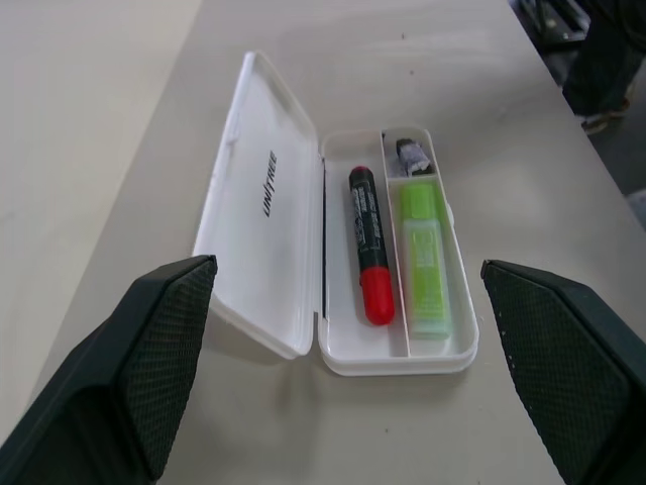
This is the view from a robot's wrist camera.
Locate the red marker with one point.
x=369, y=243

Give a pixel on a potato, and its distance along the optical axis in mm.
I don't see the potato anywhere in the frame.

